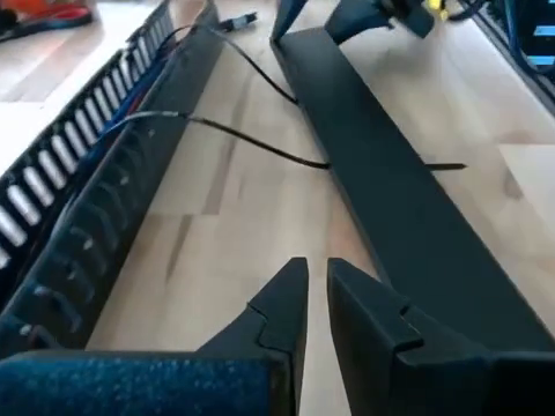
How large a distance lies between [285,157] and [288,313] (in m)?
0.190

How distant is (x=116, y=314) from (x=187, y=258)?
0.043 meters

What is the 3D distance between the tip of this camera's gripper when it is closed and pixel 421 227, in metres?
0.102

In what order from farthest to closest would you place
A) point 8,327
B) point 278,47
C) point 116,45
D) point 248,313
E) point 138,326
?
point 116,45
point 278,47
point 138,326
point 8,327
point 248,313

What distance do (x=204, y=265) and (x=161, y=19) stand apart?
0.240 meters

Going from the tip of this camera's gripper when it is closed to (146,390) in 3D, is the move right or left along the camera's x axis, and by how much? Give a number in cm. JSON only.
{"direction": "left", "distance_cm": 2.3}

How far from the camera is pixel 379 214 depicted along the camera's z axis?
0.198m

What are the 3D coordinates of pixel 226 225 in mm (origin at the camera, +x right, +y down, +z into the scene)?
(-29, 10, 210)

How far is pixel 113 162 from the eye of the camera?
18.9 centimetres

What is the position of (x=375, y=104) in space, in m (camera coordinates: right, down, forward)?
(0.070, -0.074, 0.268)

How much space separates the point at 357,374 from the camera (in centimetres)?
7.6

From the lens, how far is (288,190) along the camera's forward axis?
229 mm

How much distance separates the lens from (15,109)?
312mm

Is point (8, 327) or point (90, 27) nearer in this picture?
point (8, 327)

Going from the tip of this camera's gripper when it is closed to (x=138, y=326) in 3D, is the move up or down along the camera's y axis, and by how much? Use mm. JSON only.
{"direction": "down", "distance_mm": 34}

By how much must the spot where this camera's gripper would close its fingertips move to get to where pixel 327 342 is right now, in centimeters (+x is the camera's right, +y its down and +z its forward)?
(1.1, 3.8, 5.1)

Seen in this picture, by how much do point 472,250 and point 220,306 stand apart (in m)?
0.123

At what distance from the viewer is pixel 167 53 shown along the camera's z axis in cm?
32.8

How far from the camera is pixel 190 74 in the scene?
0.289 m

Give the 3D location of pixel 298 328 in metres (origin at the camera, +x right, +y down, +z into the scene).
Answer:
(0.004, 0.021, 0.065)

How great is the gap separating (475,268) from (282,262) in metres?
0.091

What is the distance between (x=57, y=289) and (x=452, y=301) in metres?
0.164

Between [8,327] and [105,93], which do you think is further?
[105,93]

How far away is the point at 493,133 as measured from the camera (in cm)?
26.2

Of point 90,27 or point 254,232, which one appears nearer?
point 254,232

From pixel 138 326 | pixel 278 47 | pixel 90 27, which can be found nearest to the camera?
pixel 138 326

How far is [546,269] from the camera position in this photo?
18.1cm
